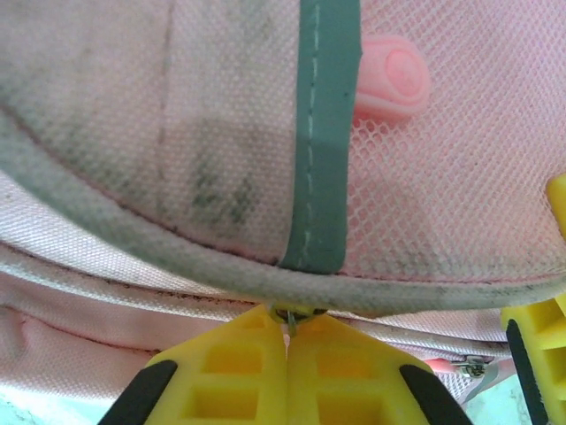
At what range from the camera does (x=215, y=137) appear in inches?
2.41

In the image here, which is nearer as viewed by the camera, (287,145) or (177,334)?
(287,145)

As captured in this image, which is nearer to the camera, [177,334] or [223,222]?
[223,222]

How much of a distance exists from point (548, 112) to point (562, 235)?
29 mm

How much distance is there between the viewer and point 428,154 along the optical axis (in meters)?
0.071

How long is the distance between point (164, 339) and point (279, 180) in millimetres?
73

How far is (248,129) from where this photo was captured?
62 mm

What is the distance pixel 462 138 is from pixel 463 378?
0.354ft

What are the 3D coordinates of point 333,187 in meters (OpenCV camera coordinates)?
(0.009, -0.004, 0.062)

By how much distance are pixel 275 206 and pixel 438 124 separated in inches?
1.54

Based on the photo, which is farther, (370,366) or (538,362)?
(538,362)

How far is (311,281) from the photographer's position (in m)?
0.060

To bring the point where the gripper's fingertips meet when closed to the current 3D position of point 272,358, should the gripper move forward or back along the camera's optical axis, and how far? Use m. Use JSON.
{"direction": "back", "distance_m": 0.032}

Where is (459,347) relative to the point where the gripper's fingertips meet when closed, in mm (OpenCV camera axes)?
(63, 19, 28)

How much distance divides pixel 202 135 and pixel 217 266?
2.3 cm

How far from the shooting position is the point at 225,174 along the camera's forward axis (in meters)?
0.061

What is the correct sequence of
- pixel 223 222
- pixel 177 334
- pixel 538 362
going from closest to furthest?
pixel 223 222 < pixel 538 362 < pixel 177 334

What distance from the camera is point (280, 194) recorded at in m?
0.062

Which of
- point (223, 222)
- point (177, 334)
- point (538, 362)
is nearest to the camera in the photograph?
point (223, 222)

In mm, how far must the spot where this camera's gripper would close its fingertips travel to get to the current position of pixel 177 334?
36

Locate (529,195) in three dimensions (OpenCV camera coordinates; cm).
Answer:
(5.6, -0.4, 7.8)

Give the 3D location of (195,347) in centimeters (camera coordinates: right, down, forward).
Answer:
(-1.7, 2.6, 6.7)

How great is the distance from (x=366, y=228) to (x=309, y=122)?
0.073ft

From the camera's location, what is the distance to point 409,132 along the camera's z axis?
70mm

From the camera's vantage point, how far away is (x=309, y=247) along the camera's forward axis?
0.202ft

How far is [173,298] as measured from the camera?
89mm

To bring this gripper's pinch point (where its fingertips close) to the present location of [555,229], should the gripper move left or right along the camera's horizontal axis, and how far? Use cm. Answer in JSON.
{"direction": "right", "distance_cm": 6.1}
